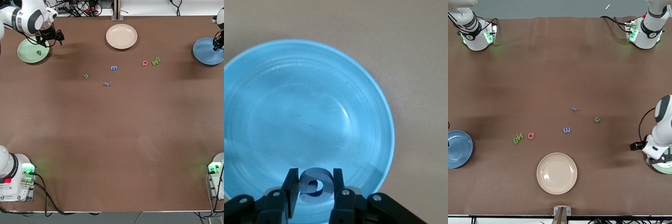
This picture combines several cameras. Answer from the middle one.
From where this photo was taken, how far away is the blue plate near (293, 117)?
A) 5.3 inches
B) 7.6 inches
B
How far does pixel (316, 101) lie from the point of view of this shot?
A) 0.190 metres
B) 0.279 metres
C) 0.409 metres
A
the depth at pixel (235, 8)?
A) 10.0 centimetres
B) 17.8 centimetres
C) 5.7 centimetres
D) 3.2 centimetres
B
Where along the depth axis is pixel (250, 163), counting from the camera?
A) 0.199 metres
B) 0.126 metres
A
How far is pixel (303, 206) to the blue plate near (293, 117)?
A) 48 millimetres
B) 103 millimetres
B
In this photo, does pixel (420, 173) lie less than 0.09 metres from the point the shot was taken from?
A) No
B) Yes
A
